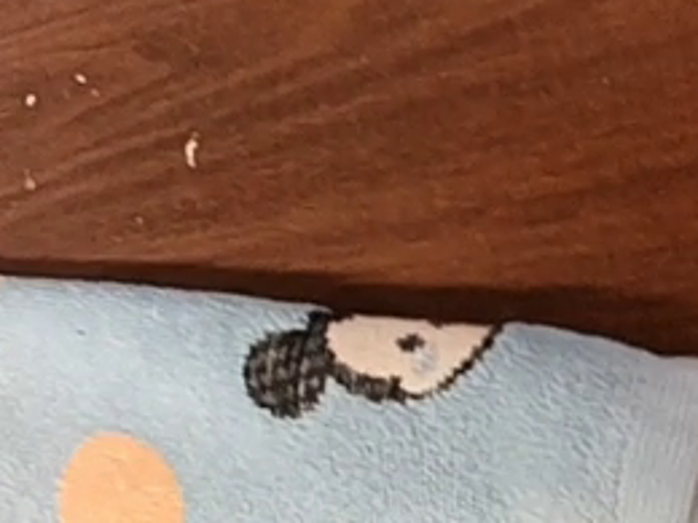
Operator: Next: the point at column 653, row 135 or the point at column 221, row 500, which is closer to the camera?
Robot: The point at column 653, row 135.
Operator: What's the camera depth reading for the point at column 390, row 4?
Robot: 213mm.
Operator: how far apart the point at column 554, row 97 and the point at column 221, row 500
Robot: 124mm.
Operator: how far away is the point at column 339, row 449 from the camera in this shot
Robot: 192mm.
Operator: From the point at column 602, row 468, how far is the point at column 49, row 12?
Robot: 209mm.
